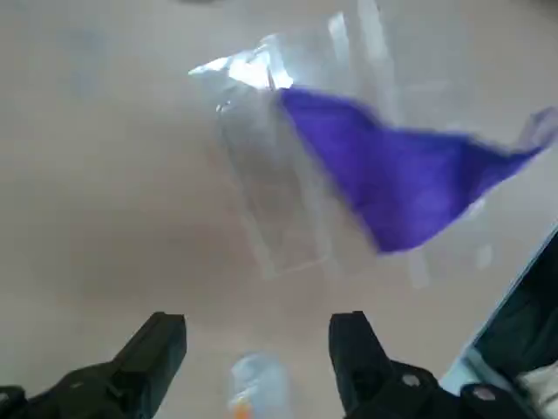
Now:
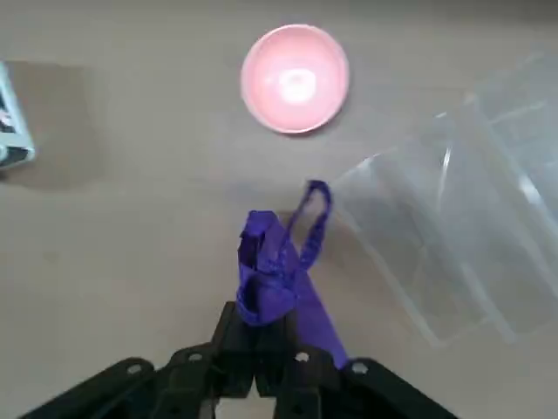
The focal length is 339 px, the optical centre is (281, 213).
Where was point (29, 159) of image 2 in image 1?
out of view
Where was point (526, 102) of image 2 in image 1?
[417, 56]
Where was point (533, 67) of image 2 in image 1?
[435, 20]
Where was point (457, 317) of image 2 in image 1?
[292, 258]
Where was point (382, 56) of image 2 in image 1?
out of view
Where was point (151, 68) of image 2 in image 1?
out of view
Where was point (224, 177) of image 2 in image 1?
[54, 20]
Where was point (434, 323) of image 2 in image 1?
[269, 259]
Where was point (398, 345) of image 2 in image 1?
[228, 274]
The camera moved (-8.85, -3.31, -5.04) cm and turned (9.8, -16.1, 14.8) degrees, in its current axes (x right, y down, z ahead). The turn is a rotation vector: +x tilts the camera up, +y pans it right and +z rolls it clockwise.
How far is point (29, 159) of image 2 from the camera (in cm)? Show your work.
Match in image 1: out of view, so can't triangulate
Estimated depth ≈ 53.6 cm
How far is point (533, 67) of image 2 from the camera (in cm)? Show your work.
Match in image 1: (435, 20)
Lens distortion: small
With the camera's turn undone = (435, 20) rotated by (-9.8, 16.1, -14.8) degrees = (491, 21)
Parallax in y = 21 - 67 = -46 px
Pixels from centre = 21 - 213 = -192 px
Depth = (focal length · move down - pixels from centre · move ahead) / parallax = (339 · (-3.31) - (-192) · (-5.04)) / (-46) = (-1122.09 - 967.68) / (-46) = -2089.77 / (-46) = 45.4 cm
